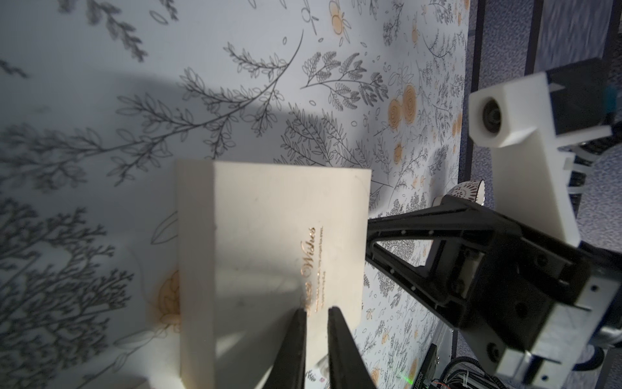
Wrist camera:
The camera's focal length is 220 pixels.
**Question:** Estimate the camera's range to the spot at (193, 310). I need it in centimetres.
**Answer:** 7.9 centimeters.

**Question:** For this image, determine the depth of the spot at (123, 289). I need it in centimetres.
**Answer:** 7.8 centimeters.

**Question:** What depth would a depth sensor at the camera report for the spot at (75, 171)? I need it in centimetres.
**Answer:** 6.6 centimeters.

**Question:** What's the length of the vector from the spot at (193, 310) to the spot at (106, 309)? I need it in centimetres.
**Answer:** 2.9 centimeters.

